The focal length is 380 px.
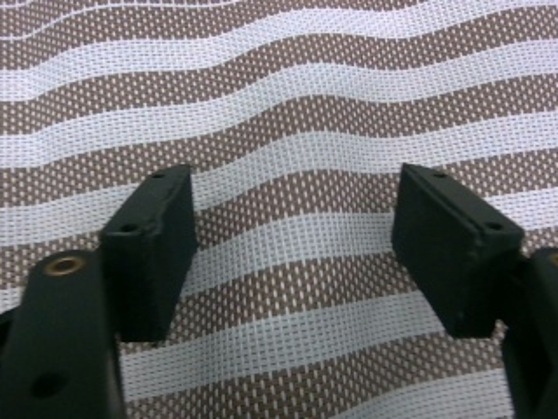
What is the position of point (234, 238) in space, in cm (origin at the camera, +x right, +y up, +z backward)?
(-1.5, -0.9, -12.4)

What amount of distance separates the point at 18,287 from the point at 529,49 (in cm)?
20.4

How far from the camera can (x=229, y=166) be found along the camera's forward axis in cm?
13.5

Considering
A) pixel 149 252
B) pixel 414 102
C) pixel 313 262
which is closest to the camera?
pixel 149 252

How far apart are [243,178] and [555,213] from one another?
0.110m

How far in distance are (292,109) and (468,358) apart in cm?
9.8

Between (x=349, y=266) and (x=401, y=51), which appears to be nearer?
(x=349, y=266)

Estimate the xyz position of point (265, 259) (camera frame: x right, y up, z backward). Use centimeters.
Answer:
(-0.4, -1.6, -12.0)

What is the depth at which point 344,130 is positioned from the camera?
13.8 centimetres

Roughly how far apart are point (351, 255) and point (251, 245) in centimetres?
3.3

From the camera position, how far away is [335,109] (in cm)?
13.9

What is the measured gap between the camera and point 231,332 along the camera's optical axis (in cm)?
11.8

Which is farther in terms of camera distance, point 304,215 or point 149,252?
point 304,215

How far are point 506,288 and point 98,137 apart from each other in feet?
0.432

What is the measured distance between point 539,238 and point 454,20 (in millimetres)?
90

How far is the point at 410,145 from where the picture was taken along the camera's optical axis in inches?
5.66

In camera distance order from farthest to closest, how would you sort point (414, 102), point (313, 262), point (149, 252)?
1. point (414, 102)
2. point (313, 262)
3. point (149, 252)

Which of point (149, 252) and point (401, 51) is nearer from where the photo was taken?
point (149, 252)

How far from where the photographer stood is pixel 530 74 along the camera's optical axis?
0.146 meters

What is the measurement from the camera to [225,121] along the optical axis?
0.140m

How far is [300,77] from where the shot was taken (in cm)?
14.1

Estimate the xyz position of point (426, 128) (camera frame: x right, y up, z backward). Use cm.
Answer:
(5.6, 3.1, -14.5)

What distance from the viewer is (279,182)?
127 millimetres
